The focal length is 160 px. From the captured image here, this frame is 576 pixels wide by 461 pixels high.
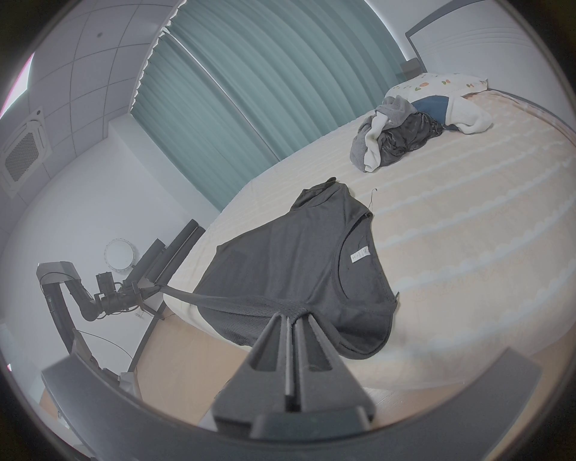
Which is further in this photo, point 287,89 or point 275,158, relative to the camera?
point 275,158

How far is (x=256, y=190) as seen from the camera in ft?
3.700

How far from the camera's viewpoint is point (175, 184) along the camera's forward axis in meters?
2.180

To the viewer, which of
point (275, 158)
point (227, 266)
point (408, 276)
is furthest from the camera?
point (275, 158)

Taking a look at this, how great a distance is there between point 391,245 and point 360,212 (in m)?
0.100

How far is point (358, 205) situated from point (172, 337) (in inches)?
81.72

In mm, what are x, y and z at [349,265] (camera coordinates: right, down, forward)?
(96, 56, 232)

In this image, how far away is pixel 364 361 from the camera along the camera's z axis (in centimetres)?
13.2

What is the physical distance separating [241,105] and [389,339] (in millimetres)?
2034

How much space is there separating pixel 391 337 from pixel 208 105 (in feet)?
7.579

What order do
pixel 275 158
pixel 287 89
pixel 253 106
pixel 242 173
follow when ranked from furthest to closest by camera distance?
pixel 242 173 → pixel 275 158 → pixel 253 106 → pixel 287 89

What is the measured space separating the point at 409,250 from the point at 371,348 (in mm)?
140

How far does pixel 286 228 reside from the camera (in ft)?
1.431

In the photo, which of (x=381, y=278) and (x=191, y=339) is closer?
(x=381, y=278)

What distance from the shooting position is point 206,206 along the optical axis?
2.563 metres

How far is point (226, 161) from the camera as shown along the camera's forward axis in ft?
6.367

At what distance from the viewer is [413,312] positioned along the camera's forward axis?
0.131m

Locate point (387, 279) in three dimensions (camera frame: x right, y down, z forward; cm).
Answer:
(13.2, 6.5, 17.9)

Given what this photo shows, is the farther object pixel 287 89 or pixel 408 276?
pixel 287 89

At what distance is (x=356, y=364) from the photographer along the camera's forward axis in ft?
0.439

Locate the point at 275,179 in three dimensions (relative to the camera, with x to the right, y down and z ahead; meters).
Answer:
(-0.081, -0.329, 0.992)

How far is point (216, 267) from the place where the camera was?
21.33 inches

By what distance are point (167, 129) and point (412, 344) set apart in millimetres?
2996
